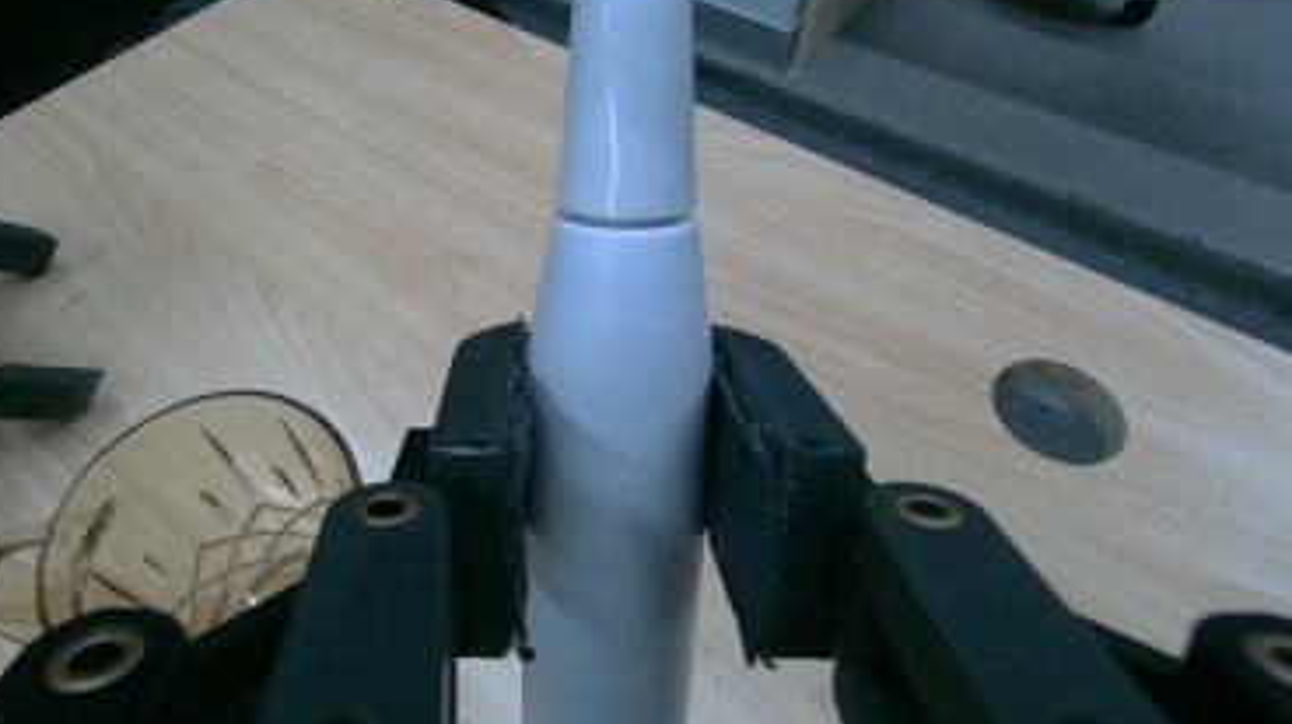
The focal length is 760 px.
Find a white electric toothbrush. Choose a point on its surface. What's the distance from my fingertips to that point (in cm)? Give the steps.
Where the fingertips would meet: at (607, 397), depth ≈ 11.2 cm
White electric toothbrush: at (621, 375), depth ≈ 8.7 cm
Ahead = object depth − fingertip depth = 8.7 − 11.2 = -2.5 cm
Right of the fingertips ≈ 0.0 cm
Down from the fingertips ≈ -0.4 cm
Straight-line distance = √(ahead² + right² + down²) = √((-2.5)² + 0.0² + (-0.4)²) = 2.5 cm
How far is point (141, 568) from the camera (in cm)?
21.6
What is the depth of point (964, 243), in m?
0.357
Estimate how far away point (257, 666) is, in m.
0.066
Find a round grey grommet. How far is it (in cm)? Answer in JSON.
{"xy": [1059, 410], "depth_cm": 30.6}
